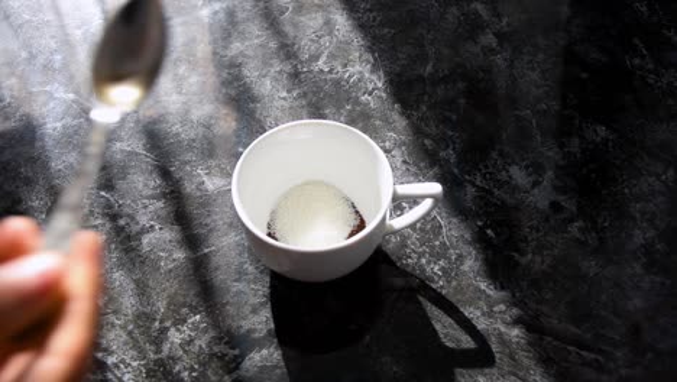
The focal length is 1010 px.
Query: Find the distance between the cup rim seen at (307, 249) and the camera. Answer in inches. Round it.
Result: ~19 inches.
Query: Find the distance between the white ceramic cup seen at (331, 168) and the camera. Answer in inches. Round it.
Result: ~22 inches.
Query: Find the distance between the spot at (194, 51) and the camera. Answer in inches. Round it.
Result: ~26 inches.
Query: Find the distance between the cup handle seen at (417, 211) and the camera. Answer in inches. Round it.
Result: ~21 inches.
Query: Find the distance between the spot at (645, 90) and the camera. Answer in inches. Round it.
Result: ~25 inches.
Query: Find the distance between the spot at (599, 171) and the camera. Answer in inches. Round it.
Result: ~23 inches.
